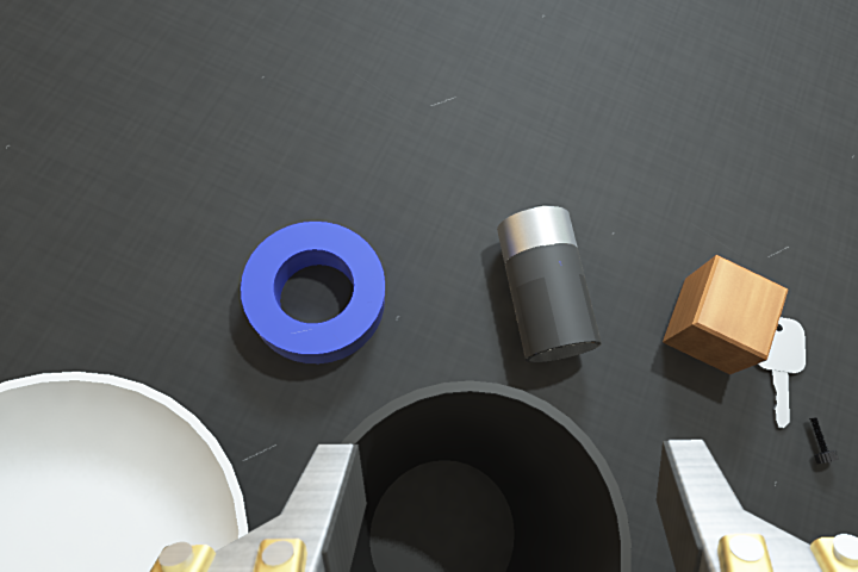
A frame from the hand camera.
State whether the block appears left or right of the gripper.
right
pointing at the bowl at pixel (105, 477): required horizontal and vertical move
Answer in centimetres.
left by 15.1cm / down by 8.9cm
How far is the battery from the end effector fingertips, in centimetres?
15.5cm
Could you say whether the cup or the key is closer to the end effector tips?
the cup
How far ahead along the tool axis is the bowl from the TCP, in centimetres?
9.7cm
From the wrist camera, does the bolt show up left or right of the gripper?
right
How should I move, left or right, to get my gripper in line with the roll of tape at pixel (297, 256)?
left
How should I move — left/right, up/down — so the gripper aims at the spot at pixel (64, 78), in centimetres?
left by 20.0cm / up by 3.7cm
